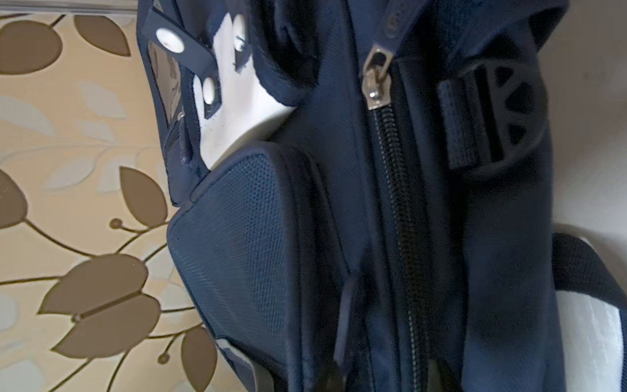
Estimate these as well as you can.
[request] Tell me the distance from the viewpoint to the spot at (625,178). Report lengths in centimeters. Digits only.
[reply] 10.6
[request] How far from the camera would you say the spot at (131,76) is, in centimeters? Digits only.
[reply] 70.5
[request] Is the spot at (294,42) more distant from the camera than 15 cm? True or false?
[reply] False
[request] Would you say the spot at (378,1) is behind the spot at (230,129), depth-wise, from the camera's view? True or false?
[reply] False
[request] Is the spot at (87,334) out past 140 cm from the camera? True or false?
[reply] False
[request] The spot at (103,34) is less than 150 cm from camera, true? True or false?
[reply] True
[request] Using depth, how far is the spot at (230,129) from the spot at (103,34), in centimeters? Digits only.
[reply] 66.1
